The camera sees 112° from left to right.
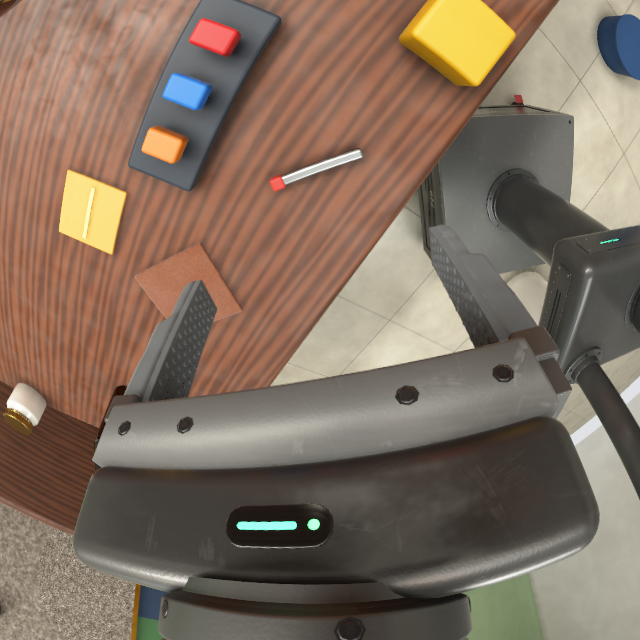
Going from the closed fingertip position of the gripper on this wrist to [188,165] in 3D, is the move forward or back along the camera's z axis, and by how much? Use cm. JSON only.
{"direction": "forward", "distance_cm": 13.1}

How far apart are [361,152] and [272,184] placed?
96 millimetres

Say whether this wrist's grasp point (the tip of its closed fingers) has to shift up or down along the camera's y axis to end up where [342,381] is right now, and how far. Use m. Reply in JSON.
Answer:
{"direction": "down", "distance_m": 0.037}

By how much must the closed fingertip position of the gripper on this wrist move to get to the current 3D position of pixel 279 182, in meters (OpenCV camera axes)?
(-0.039, -0.115, 0.158)

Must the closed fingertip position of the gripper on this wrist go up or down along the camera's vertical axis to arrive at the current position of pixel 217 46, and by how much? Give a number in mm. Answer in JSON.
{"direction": "up", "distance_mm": 200}

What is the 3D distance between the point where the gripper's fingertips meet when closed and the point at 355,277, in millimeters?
1144

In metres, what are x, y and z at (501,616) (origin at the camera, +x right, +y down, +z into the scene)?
(1.826, 2.984, 1.952)

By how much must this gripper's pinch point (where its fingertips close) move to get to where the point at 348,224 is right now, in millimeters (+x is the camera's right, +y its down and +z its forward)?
(35, -84, 207)

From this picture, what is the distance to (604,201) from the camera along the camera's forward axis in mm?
1052

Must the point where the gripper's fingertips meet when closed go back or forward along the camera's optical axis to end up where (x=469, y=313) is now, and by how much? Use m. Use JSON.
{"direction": "back", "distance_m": 0.048}

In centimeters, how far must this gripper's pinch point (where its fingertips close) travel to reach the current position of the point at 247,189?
22.1

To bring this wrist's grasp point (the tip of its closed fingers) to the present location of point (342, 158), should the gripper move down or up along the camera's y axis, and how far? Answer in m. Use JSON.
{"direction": "up", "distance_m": 0.138}

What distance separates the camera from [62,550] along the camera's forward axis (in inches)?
39.95

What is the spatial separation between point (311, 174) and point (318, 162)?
1.4 cm

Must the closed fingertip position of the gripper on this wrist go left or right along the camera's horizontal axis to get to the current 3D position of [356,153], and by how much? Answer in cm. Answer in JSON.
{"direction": "right", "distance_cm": 3.9}

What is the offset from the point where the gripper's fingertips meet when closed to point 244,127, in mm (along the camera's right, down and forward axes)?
(-73, -168, 130)

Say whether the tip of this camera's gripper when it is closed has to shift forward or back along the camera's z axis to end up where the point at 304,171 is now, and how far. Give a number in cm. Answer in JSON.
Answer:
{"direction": "forward", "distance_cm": 15.4}

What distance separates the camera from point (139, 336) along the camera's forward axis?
0.45 meters

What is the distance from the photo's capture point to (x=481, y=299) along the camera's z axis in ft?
0.31
